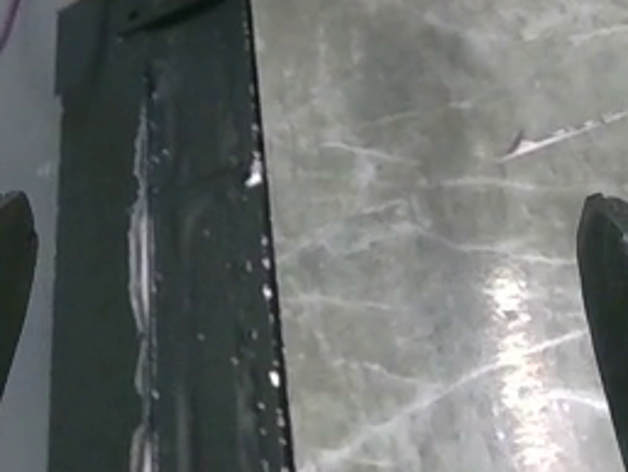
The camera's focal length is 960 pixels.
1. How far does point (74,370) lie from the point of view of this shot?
Point (74,370) is at a depth of 17.8 inches.
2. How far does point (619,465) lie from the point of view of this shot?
Point (619,465) is at a depth of 12.8 inches.
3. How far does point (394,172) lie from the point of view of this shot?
Point (394,172) is at a depth of 16.2 inches.
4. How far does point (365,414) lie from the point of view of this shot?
Point (365,414) is at a depth of 14.9 inches.
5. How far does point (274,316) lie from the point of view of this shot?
Point (274,316) is at a depth of 16.4 inches.
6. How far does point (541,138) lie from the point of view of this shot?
Point (541,138) is at a depth of 15.1 inches.
